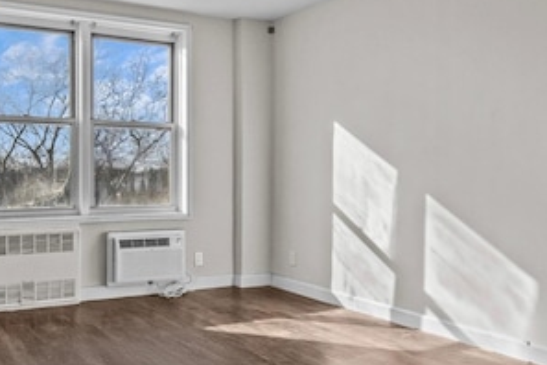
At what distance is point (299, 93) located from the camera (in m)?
5.64

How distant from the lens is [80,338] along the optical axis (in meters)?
3.95

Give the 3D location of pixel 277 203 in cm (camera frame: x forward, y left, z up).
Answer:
(594, -2, -20)

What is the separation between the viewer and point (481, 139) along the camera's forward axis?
13.2ft

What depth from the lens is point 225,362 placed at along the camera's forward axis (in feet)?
11.7

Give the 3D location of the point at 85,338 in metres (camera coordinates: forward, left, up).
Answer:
(3.96, 1.23, -1.02)

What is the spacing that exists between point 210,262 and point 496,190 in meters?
2.78

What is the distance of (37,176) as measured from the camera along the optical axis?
498 centimetres

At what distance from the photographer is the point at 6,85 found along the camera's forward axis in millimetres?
4834

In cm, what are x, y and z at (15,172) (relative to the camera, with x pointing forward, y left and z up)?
(488, 210, 8)

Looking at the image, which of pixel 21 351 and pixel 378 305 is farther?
pixel 378 305

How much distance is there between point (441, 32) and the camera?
429 cm

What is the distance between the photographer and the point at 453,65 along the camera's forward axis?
4206 mm

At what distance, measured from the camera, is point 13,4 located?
15.4 ft

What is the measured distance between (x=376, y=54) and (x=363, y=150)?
73 cm

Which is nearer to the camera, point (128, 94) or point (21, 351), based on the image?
point (21, 351)

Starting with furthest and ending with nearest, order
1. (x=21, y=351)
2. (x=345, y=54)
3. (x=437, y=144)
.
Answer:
1. (x=345, y=54)
2. (x=437, y=144)
3. (x=21, y=351)

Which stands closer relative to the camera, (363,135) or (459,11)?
(459,11)

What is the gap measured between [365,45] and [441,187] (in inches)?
52.0

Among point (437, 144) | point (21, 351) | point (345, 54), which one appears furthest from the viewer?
point (345, 54)

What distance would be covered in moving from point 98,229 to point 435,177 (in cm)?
274

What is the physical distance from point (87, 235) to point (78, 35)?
168 cm

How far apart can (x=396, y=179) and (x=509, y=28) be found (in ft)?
4.19
